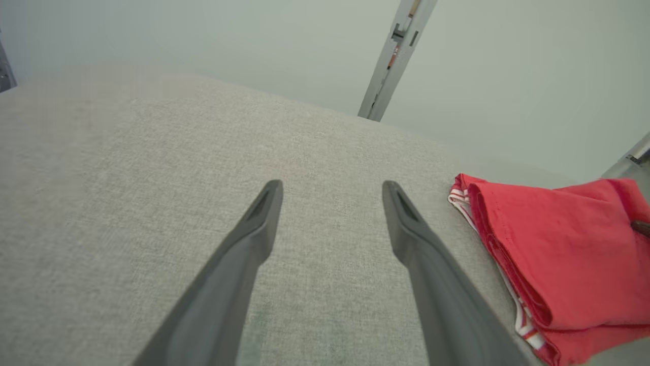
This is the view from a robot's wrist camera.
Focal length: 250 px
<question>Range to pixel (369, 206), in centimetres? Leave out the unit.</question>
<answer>24.1</answer>
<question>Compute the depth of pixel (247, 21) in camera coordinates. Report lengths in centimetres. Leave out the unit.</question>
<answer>57.6</answer>
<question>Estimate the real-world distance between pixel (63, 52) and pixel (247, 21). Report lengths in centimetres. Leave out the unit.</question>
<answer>50.1</answer>
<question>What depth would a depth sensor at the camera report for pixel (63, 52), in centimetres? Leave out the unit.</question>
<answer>59.8</answer>
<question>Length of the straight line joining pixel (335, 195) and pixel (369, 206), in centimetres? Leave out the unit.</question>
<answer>3.5</answer>
